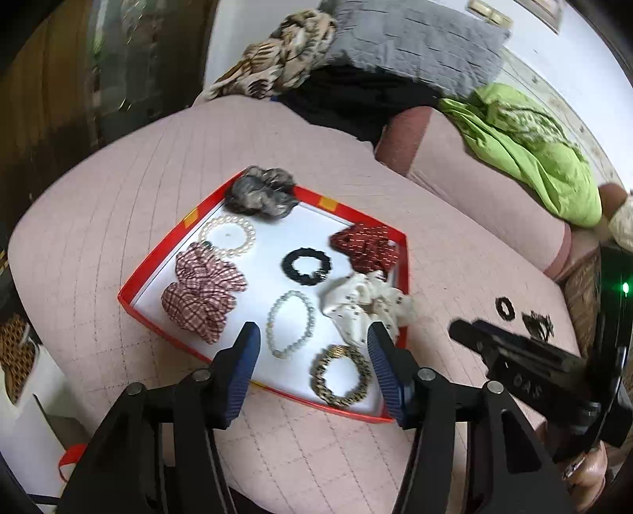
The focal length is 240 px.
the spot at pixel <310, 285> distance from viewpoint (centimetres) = 26.2
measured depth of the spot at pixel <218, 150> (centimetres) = 41.1
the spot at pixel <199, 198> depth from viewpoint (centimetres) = 31.2
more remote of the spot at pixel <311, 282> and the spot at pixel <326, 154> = spot at pixel <326, 154>
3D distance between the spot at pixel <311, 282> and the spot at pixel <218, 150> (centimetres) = 33.9
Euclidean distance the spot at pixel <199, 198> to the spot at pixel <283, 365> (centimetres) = 25.5
